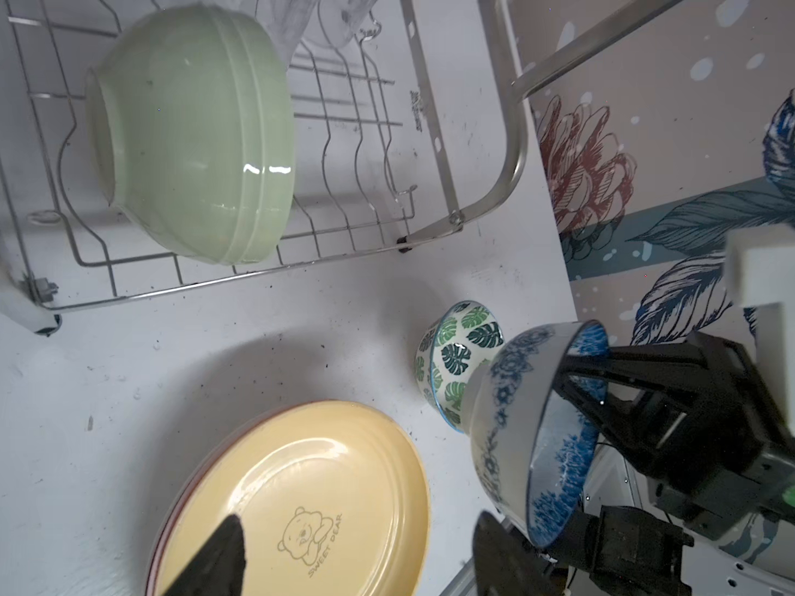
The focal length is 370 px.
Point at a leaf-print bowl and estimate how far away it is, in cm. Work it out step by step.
Location: (462, 339)
Endpoints: (430, 405), (481, 304)
Size in the image = sqrt((481 - 430)^2 + (405 - 304)^2) = 113 px
Real size ≈ 11.6 cm
Distance = focal length * real size / size in the image = 370 * 11.6 / 113 = 38.0 cm
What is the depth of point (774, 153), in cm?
46.6
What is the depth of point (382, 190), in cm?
39.4
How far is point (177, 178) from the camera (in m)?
0.146
